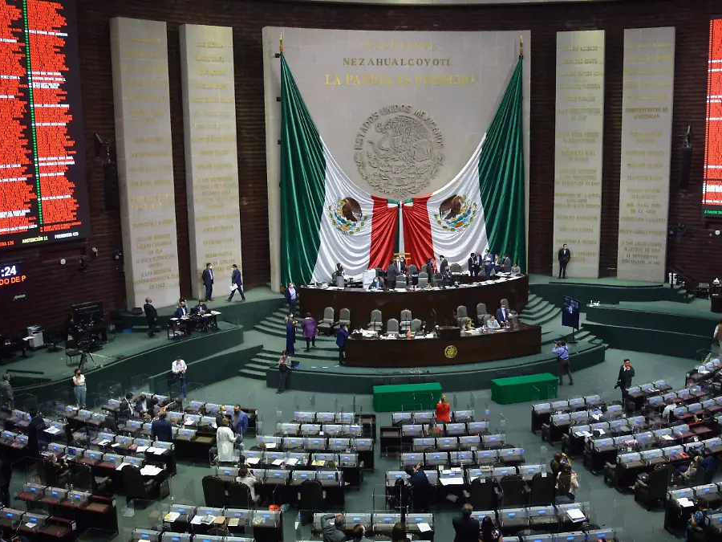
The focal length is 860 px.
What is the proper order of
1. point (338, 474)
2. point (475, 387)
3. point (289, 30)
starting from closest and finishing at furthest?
point (338, 474) < point (475, 387) < point (289, 30)

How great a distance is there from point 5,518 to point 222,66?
17108mm

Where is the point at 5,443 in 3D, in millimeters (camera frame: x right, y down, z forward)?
(-7197, 3490, 17525)

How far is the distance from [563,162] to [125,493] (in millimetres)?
19656

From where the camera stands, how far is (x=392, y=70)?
29357 mm

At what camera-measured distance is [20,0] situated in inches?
887

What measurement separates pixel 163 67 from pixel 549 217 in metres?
14.3

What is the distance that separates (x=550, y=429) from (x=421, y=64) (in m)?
15.2

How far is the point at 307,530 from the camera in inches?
589

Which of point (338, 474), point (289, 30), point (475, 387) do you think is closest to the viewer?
point (338, 474)

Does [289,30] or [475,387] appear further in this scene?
[289,30]

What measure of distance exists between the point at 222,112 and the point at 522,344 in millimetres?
12076

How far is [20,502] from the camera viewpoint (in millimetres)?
16318

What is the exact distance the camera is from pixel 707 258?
28443mm

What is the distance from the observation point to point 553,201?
101 feet

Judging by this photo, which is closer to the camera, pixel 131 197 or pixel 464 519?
pixel 464 519

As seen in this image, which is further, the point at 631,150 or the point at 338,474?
the point at 631,150

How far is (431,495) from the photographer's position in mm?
15590

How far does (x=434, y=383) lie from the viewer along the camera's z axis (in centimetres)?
2207

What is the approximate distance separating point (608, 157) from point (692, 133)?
2924 millimetres

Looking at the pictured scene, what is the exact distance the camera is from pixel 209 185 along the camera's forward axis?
2771 centimetres

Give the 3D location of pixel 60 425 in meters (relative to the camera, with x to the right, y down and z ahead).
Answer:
(-6.36, 3.28, 18.32)

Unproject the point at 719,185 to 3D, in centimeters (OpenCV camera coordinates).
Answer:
(1172, -280, 2771)
